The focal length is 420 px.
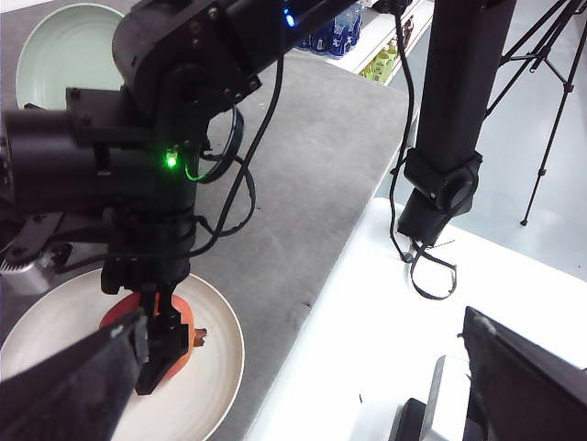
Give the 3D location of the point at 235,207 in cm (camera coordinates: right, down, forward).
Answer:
(-9.4, -1.7, 55.6)

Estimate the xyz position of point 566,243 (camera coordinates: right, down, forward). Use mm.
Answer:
(1221, 108, 1960)

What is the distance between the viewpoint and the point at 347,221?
584mm

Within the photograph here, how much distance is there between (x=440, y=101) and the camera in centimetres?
41.4

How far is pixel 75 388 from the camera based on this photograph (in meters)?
0.083

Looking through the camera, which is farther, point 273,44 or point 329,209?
point 329,209

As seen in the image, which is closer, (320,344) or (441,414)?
(441,414)

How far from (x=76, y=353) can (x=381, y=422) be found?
365mm

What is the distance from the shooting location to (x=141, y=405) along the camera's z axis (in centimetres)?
35.8

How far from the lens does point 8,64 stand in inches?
26.75

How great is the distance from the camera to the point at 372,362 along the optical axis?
1.443 ft

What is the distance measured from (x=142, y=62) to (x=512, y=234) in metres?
2.011

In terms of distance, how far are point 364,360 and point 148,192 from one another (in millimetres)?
292

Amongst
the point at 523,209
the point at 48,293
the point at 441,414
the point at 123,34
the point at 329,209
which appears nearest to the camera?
the point at 123,34

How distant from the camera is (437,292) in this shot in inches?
20.58

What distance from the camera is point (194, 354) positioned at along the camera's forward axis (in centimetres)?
39.7

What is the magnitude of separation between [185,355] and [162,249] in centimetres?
12.7

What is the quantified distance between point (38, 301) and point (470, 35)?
0.441 metres

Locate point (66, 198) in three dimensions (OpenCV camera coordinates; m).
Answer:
(-0.133, -0.012, 0.233)

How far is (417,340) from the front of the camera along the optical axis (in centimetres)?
47.0

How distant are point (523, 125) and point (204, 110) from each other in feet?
9.609

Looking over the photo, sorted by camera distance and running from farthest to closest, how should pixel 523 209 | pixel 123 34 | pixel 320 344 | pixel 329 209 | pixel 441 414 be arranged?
pixel 523 209 → pixel 329 209 → pixel 320 344 → pixel 441 414 → pixel 123 34

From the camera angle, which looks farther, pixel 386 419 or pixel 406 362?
pixel 406 362
